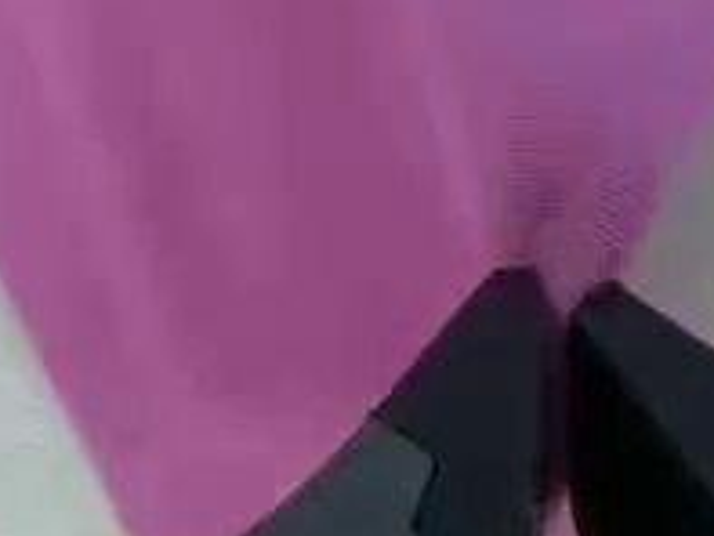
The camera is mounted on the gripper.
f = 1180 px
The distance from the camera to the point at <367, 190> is 21.3 centimeters.
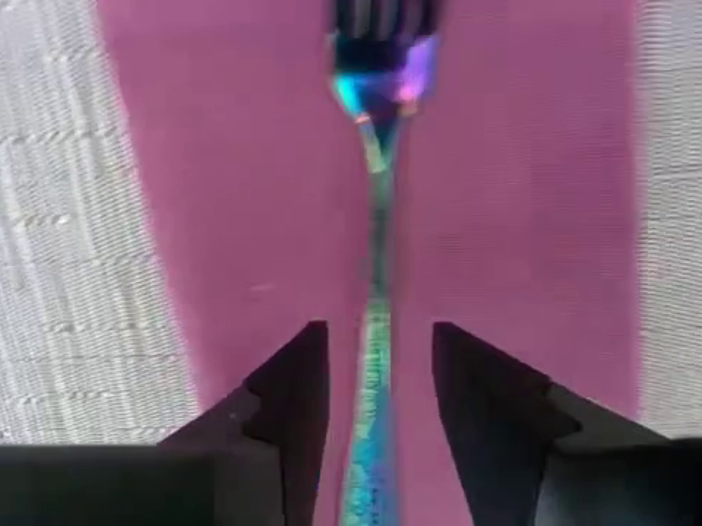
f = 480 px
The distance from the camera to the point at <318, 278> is 12.6 centimeters.
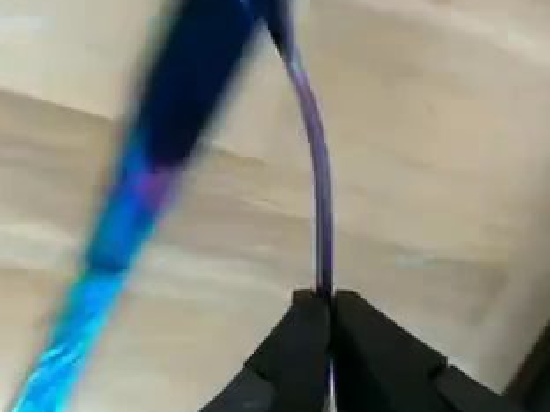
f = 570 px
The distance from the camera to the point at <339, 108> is 13.6 centimeters.
